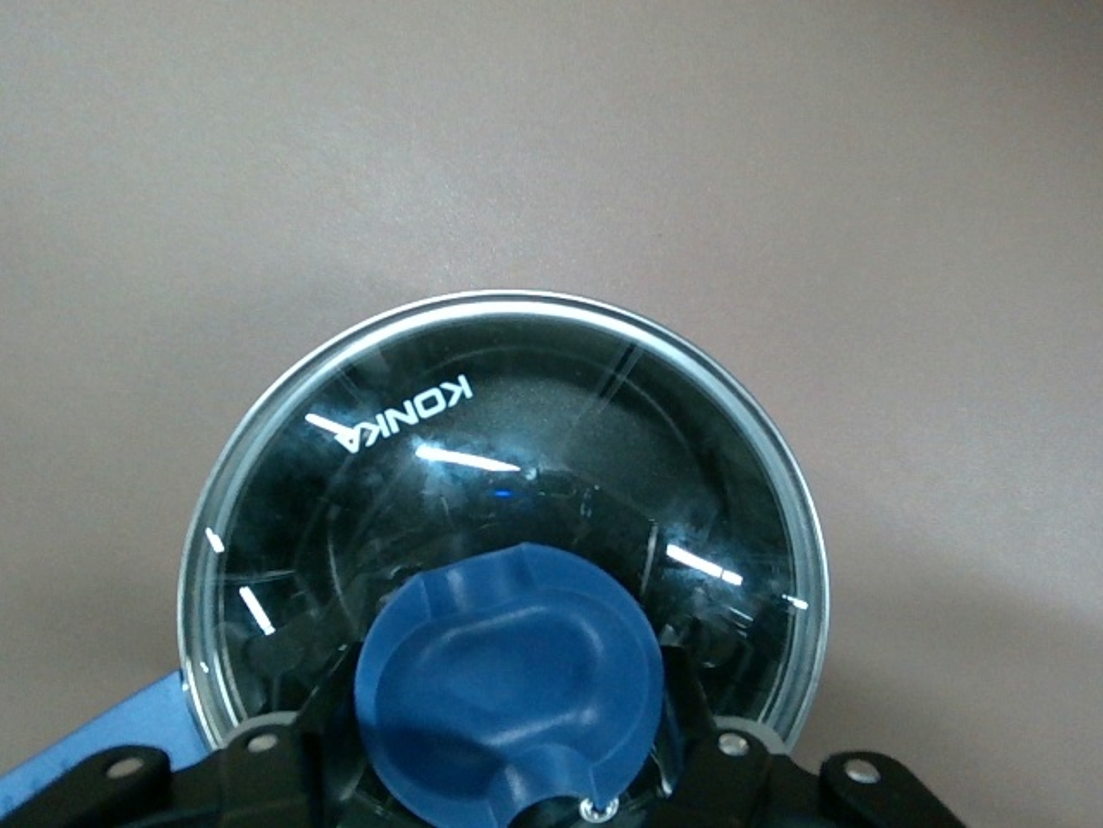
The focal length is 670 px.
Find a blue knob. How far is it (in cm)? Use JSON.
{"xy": [510, 678], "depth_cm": 12.5}
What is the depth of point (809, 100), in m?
0.262
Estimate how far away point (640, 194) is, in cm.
26.1
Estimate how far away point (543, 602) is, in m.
0.122
